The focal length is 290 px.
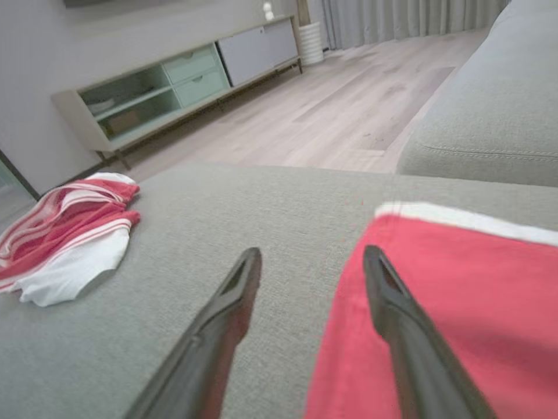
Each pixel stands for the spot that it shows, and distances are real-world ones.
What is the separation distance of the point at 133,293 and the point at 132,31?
7.827 ft

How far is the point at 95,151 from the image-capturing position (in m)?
2.04

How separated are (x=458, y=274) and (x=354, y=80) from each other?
2.34 m

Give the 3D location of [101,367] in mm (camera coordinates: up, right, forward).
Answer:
(-115, -130, 210)

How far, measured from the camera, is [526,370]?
0.12 m

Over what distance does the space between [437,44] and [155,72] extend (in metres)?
2.31

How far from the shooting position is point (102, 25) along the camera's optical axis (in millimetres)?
1953

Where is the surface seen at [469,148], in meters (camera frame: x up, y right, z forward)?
(0.089, 0.274, 0.393)

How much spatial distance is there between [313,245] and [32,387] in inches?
9.71

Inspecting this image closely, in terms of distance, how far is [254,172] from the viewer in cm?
43.6

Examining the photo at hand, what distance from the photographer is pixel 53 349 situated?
0.24m

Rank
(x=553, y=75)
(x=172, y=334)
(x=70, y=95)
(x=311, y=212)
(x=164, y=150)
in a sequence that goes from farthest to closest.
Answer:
(x=164, y=150) > (x=70, y=95) > (x=553, y=75) > (x=311, y=212) > (x=172, y=334)

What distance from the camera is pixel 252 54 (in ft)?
7.91

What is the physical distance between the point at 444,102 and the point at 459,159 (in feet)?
0.56

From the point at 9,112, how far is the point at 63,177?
42.5 cm

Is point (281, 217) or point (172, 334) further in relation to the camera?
point (281, 217)

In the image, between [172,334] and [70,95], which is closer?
[172,334]

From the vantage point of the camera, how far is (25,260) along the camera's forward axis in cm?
33.6

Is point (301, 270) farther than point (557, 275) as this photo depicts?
Yes

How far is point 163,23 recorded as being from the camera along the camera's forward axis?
2.23 metres

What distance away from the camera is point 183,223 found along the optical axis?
0.35m

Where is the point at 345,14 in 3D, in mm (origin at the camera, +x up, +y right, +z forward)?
(2211, 761, 3336)

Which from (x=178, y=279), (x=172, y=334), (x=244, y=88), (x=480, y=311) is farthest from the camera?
(x=244, y=88)
